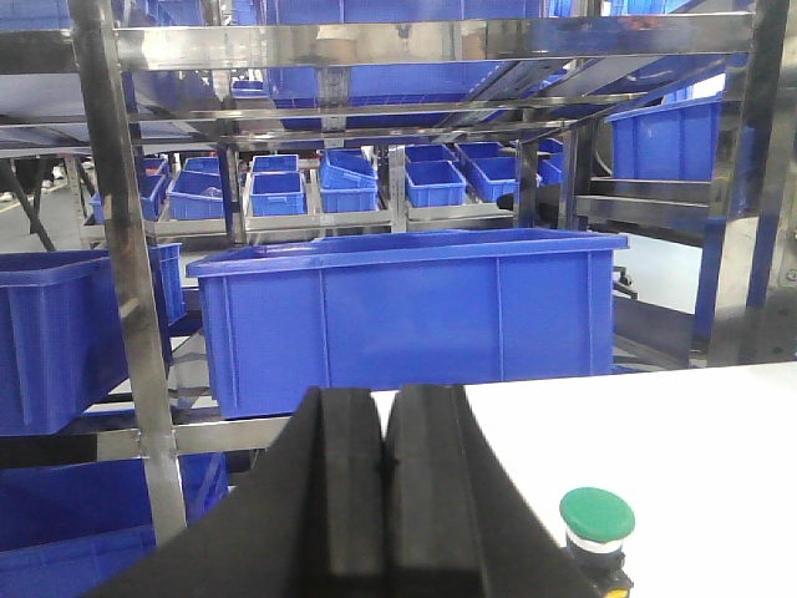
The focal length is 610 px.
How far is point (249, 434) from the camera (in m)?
0.657
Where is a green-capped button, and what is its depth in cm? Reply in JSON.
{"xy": [597, 525], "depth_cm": 30.5}
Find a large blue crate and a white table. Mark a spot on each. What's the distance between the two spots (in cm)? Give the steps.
Large blue crate: pixel (405, 313), depth ≈ 65.3 cm
White table: pixel (673, 450), depth ≈ 48.7 cm
Offset across the image ≈ 22.6 cm
Depth offset = 65.3 − 48.7 = 16.6 cm
Straight-line distance = √(offset across the image² + depth offset²) = √(22.6² + 16.6²) = 28.0 cm
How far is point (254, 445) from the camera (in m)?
0.664
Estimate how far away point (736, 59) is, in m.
0.644
